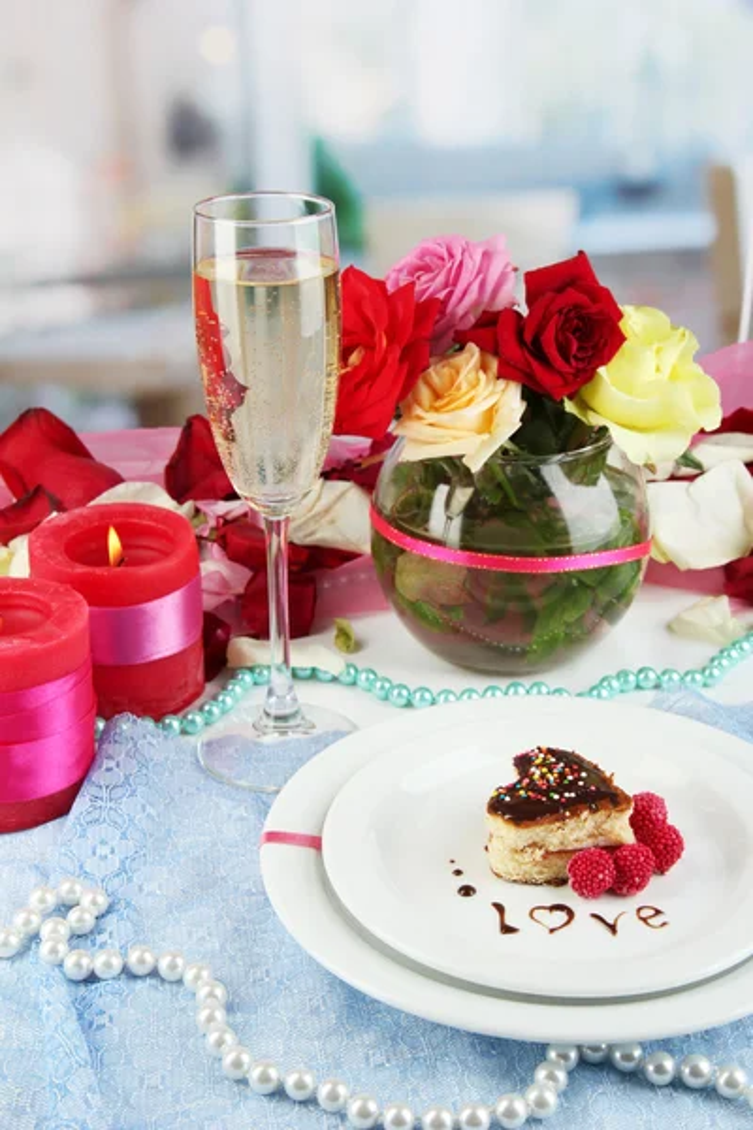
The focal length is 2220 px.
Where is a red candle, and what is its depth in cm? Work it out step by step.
Position in the image: (132, 601)
Edge pixels: (96, 507), (174, 710)
Span in the image = √((174 - 96)² + (710 - 507)²) = 217 px
Actual span ≈ 8.8 cm
Depth = focal length · actual span / span in the image = 2220 · 8.8 / 217 = 90.0 cm
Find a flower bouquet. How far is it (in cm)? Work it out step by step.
Position in the image: (512, 445)
Edge pixels: (494, 242), (535, 667)
Span in the image = √((535 - 494)² + (667 - 242)²) = 427 px
Actual span ≈ 17.3 cm
Depth = focal length · actual span / span in the image = 2220 · 17.3 / 427 = 89.9 cm
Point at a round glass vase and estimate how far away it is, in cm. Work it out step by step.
Position in the image: (511, 530)
Edge pixels: (377, 569), (648, 535)
Span in the image = √((648 - 377)² + (569 - 535)²) = 273 px
Actual span ≈ 11.3 cm
Depth = focal length · actual span / span in the image = 2220 · 11.3 / 273 = 91.9 cm
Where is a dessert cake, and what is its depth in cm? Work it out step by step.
Position in the image: (554, 816)
Edge pixels: (490, 854), (612, 780)
Span in the image = √((612 - 490)² + (854 - 780)²) = 143 px
Actual span ≈ 4.9 cm
Depth = focal length · actual span / span in the image = 2220 · 4.9 / 143 = 76.1 cm
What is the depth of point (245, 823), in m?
0.832
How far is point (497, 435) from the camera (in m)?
0.871
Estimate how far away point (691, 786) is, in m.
0.811
